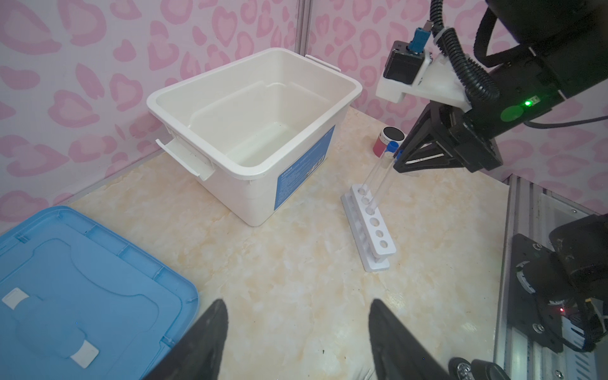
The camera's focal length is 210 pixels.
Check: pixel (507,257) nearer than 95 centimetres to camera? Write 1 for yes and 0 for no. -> 1
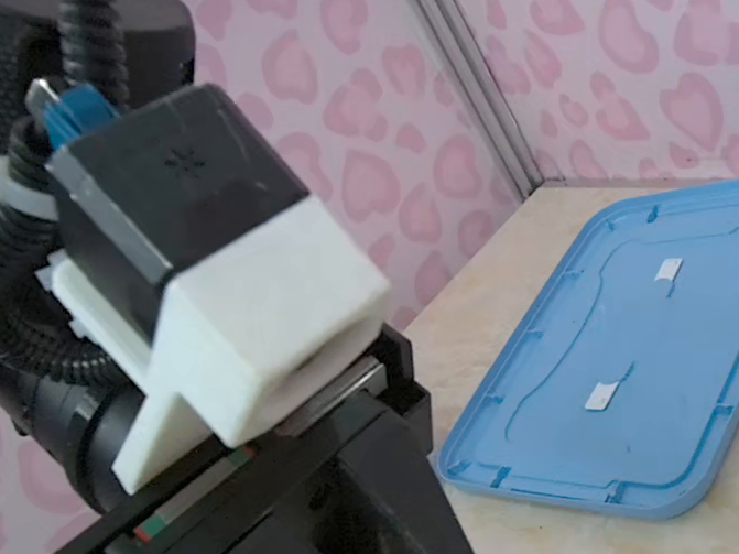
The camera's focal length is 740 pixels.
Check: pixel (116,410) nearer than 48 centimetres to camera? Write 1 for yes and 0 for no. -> 1
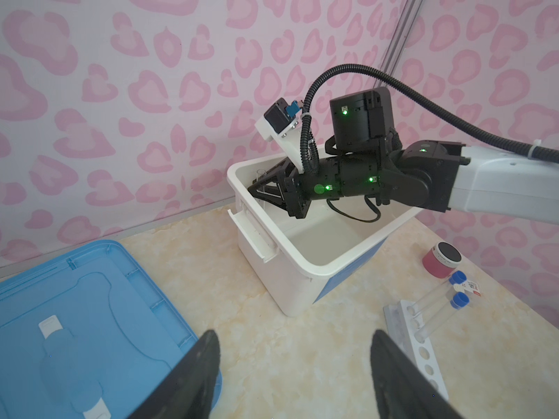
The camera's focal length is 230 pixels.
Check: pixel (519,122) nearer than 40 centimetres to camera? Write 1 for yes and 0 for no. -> 0
